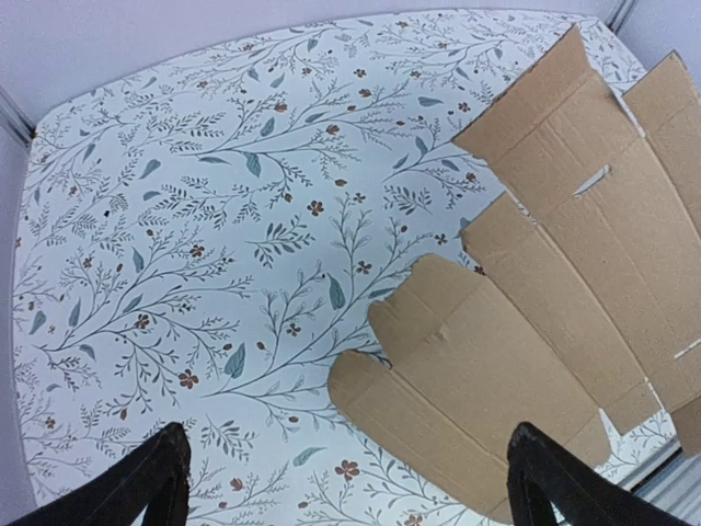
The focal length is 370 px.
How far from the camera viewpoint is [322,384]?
311mm

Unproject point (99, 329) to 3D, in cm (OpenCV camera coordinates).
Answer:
(-25.5, 7.3, 32.1)

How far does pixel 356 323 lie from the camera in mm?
331

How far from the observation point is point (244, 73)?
0.450 m

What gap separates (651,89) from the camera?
0.152m

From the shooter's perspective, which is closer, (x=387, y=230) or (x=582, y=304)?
(x=582, y=304)

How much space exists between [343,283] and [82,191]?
0.346 meters

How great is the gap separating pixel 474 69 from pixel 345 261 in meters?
0.344

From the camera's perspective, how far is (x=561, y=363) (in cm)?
22.2

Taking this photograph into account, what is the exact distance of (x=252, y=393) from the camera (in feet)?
1.004

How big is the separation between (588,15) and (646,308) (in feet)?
2.402

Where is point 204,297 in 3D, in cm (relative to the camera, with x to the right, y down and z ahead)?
(-13.6, 3.8, 33.7)

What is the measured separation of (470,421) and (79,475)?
372 millimetres

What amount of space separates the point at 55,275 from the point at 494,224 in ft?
1.459

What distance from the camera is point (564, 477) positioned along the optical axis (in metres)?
0.061

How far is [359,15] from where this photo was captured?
0.509 m

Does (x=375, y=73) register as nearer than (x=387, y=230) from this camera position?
No

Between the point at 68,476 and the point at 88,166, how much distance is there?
370mm

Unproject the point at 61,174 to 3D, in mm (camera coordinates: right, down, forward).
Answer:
(-382, -111, 391)

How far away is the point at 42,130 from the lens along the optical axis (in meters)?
0.425

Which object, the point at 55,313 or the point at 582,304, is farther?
the point at 55,313

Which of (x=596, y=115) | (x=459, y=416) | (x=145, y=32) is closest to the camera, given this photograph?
(x=596, y=115)

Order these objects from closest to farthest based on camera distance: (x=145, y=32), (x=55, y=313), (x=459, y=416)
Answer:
1. (x=459, y=416)
2. (x=55, y=313)
3. (x=145, y=32)
